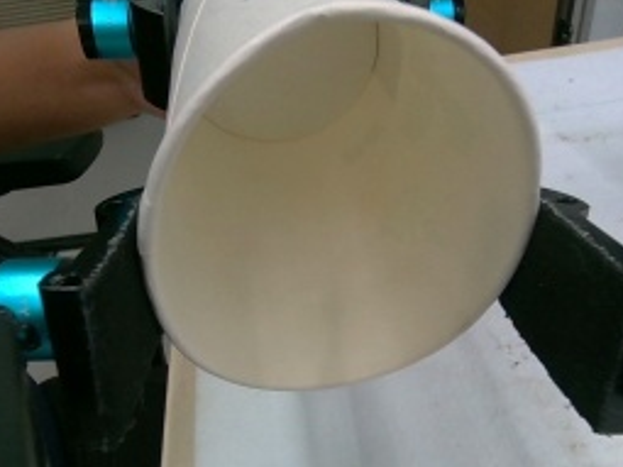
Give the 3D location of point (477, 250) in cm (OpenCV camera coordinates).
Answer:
(3.2, 0.3, 10.4)

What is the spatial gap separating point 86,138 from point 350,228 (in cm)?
33.5

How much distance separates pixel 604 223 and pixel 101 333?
31.6 centimetres

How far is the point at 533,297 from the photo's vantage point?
9.7cm

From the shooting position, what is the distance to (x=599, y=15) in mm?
1886

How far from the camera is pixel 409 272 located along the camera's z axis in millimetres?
114

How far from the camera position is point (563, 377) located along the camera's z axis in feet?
0.29

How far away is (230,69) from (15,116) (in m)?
0.29

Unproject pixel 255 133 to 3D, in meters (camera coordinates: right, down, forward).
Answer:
(-0.016, -0.028, 0.147)

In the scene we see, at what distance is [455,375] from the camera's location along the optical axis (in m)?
0.23

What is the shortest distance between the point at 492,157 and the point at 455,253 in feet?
0.07

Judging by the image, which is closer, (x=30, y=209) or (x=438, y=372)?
(x=438, y=372)

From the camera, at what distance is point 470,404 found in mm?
219

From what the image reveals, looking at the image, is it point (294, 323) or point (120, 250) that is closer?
point (120, 250)

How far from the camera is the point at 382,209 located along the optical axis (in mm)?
125

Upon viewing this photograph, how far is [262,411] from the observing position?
0.23 meters

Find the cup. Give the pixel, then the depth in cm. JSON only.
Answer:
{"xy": [326, 204], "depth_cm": 13.3}

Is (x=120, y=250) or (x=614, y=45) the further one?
(x=614, y=45)
